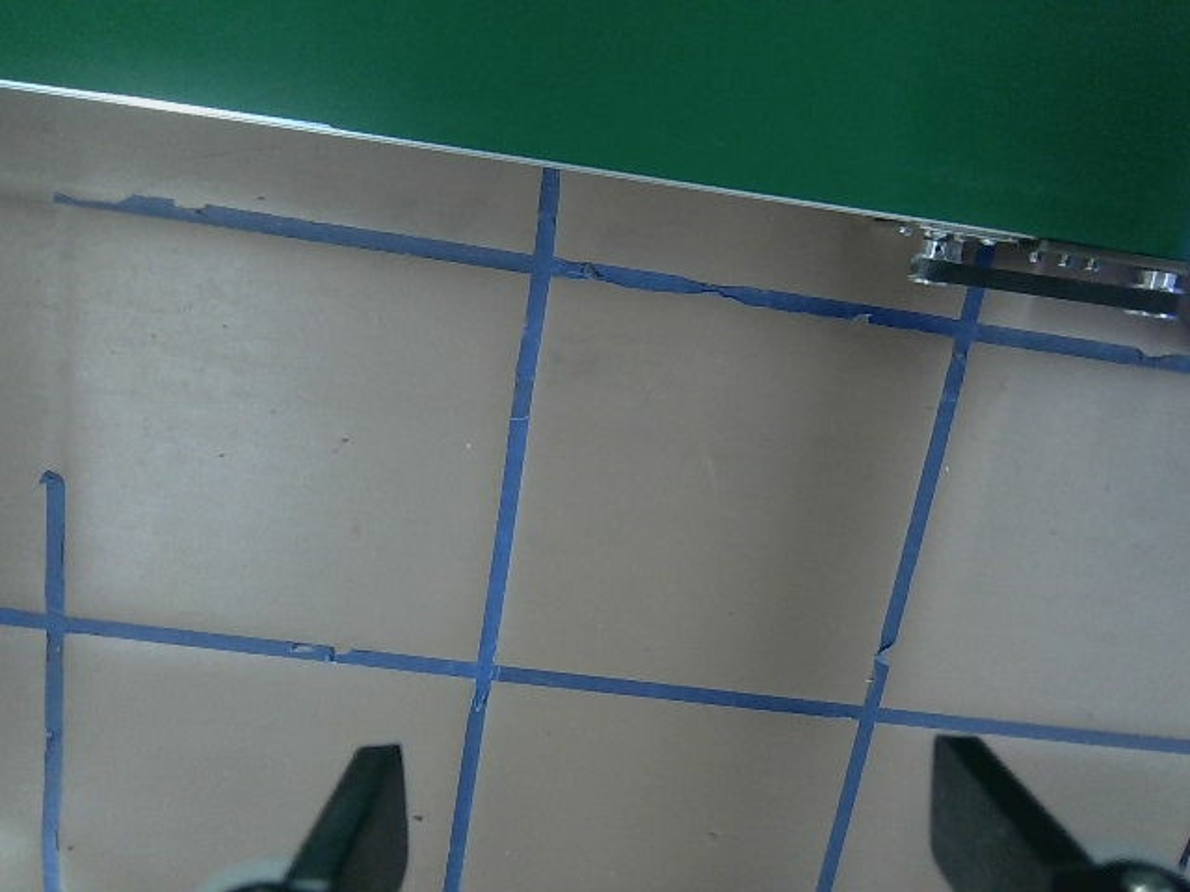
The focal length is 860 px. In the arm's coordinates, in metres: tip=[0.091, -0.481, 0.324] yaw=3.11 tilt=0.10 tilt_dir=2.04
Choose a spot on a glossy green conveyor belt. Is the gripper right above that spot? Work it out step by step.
Glossy green conveyor belt: at (1034, 119)
Going straight down, the gripper lands at: (594, 447)
Offset right in the image ≈ 0.197 m
Offset up in the image ≈ 0.159 m
Image right, in the arm's axes = (cos(yaw), sin(yaw)) = (cos(3.11), sin(3.11)) = (-1.000, 0.032)
Image up, in the arm's axes = (-sin(yaw), cos(yaw)) = (-0.032, -1.000)
Move = offset right × image right + offset up × image up = 0.197 × (-1.000, 0.032) + 0.159 × (-0.032, -1.000) = (-0.202, -0.153) m
Target = tip + move = (0.091, -0.481) + (-0.202, -0.153) = (-0.111, -0.634) m
Distance to move = √((-0.202)² + (-0.153)²) = 0.253 m
Lined up (within 0.02 m)? 0.253 ≥ 0.02, so no
